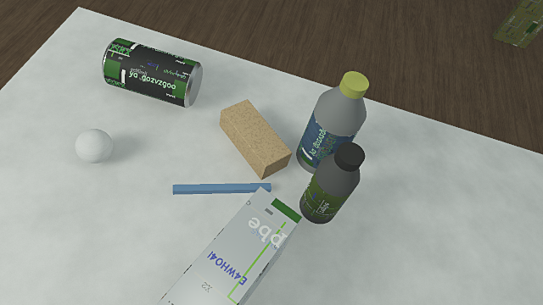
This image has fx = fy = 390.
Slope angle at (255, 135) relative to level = 0°
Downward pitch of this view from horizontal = 54°
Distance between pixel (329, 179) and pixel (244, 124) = 15 centimetres
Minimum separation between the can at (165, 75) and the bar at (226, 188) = 12 centimetres
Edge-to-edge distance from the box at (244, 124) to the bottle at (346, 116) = 2 centimetres
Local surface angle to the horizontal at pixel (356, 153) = 0°
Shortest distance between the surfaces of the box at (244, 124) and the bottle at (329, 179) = 5 centimetres
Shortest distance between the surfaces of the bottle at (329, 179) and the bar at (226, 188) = 4 centimetres
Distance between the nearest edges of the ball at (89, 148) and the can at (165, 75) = 8 centimetres
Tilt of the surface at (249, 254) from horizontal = 0°
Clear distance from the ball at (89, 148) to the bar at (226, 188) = 8 centimetres
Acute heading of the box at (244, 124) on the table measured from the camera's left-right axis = 53°
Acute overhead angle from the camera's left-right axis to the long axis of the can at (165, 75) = 13°
